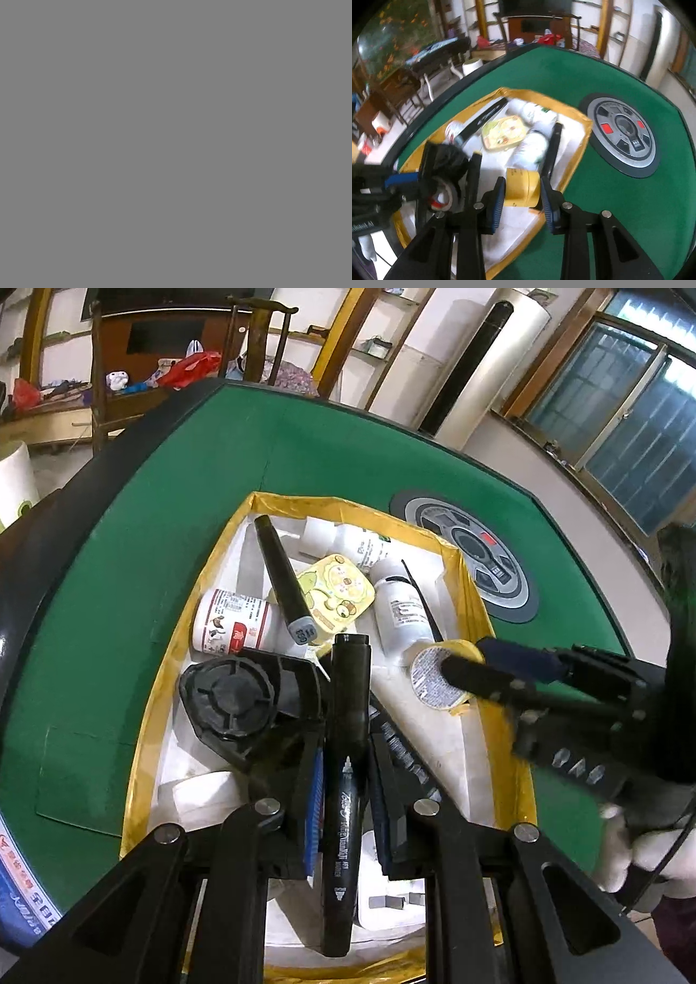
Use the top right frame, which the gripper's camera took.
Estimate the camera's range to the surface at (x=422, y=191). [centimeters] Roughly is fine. Along the camera's viewing axis, the surface at (x=422, y=191) is 9 cm out.
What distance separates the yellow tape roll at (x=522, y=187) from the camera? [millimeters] The distance from the camera to the yellow tape roll at (x=522, y=187) is 111 mm.
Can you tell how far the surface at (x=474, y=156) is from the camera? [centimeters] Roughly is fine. From the lens, the surface at (x=474, y=156) is about 16 cm away.
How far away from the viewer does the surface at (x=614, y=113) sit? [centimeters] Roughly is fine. Seen from the camera, the surface at (x=614, y=113) lies at a depth of 24 cm.
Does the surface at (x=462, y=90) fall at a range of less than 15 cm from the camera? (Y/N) N
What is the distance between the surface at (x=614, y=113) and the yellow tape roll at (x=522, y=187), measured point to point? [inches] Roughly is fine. Measured point to point, the surface at (x=614, y=113) and the yellow tape roll at (x=522, y=187) are 10 in apart.
